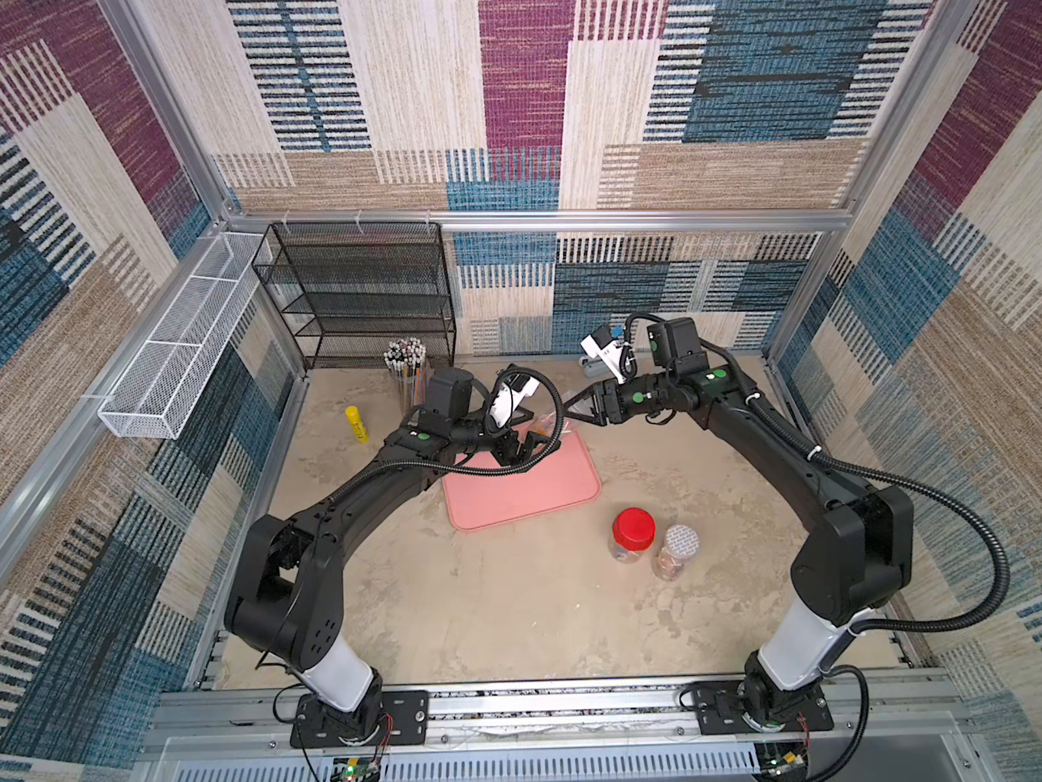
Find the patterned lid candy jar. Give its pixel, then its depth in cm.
(682, 542), 80.5 cm
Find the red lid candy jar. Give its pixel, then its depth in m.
(634, 528), 0.851 m
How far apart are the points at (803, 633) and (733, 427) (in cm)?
25.1
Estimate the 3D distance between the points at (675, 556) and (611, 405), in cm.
28.8
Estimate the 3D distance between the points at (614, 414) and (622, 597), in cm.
36.2
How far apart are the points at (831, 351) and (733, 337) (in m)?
0.24
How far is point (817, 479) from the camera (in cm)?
50.2
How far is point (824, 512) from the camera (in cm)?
48.1
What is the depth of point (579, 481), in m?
1.00
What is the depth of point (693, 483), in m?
1.01
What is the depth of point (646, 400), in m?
0.71
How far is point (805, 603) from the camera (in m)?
0.52
